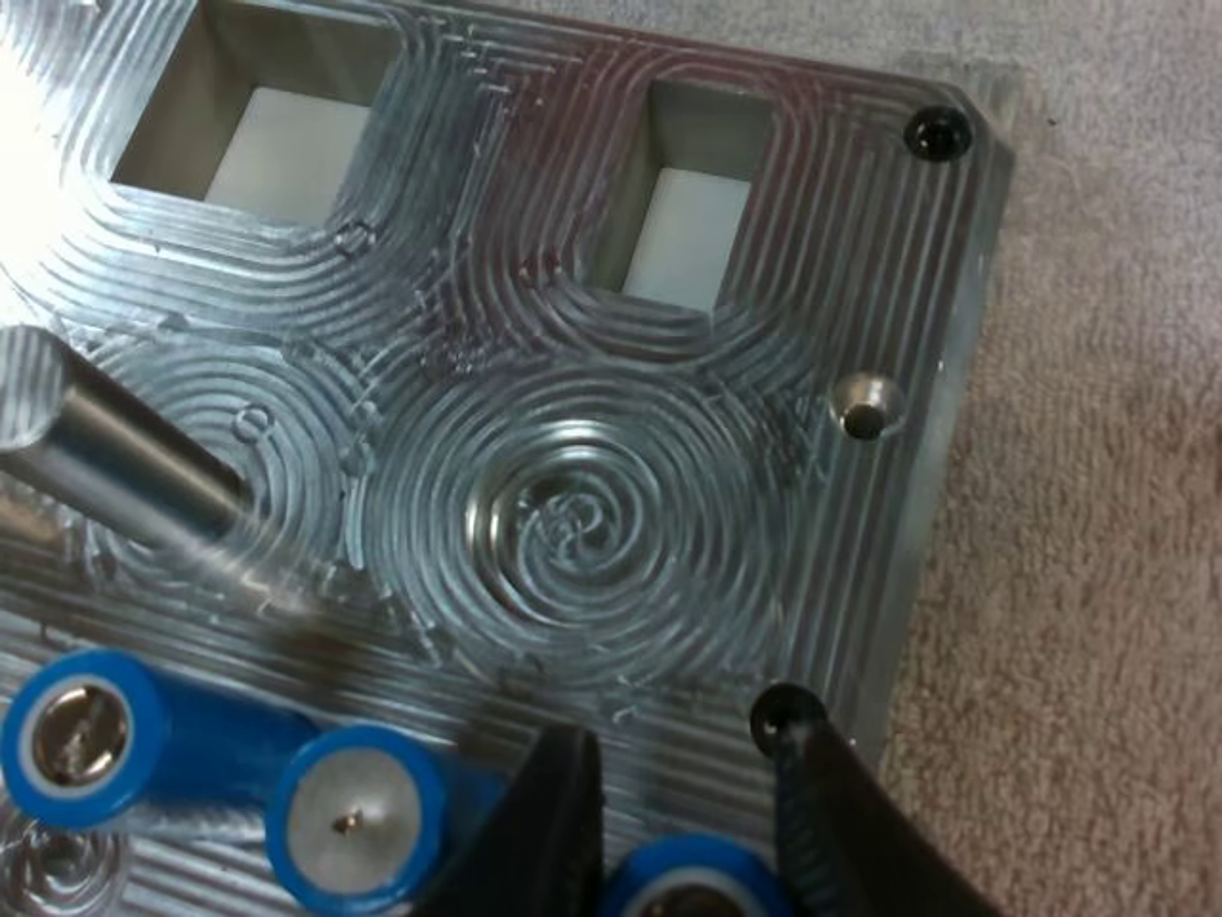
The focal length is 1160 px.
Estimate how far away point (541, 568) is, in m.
0.169
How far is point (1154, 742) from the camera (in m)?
0.207
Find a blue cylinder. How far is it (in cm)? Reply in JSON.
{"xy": [111, 740], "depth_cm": 12.0}
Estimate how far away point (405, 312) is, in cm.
18.5
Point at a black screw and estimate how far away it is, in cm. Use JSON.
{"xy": [940, 132], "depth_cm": 18.6}
